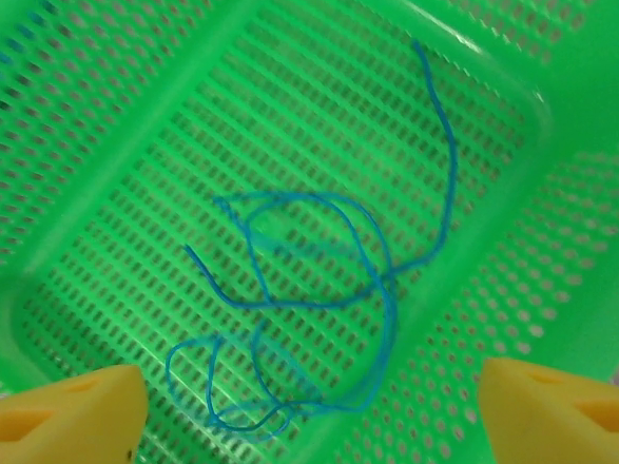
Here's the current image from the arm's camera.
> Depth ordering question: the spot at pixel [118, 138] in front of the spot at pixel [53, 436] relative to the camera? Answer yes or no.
No
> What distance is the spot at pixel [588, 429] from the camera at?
0.062 metres
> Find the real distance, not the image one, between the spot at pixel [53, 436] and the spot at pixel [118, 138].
0.204 metres
